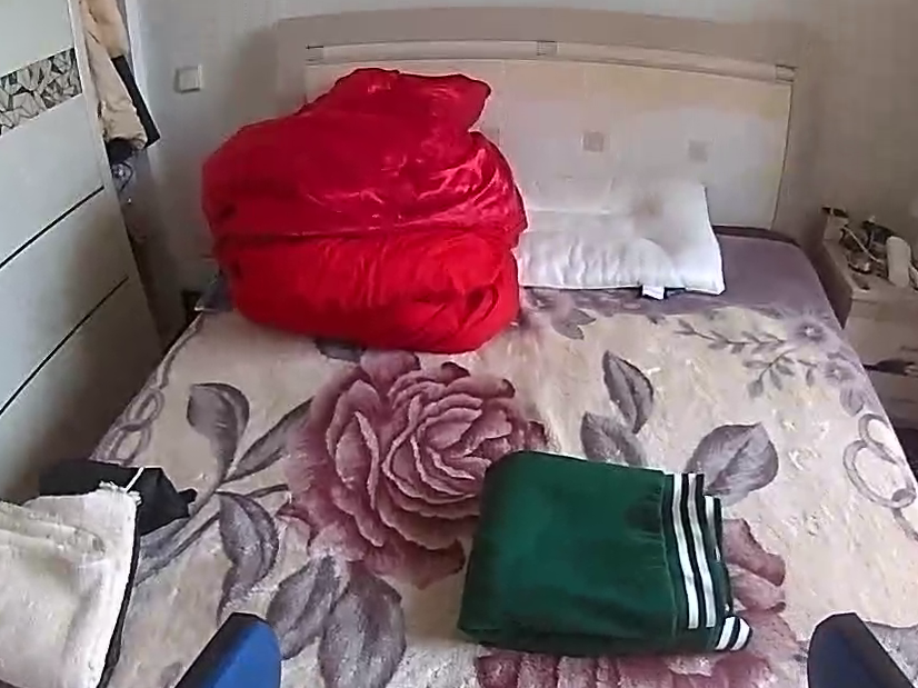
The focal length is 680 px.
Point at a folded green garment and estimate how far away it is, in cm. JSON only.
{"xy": [592, 557], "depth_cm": 84.7}
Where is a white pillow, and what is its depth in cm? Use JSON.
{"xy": [626, 251], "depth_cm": 151.0}
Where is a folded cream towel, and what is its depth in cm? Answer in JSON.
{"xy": [37, 607], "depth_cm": 66.7}
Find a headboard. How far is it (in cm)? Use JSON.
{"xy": [648, 96], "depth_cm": 156.8}
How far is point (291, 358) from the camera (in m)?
1.267
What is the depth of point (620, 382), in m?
1.237
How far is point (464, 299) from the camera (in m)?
1.231
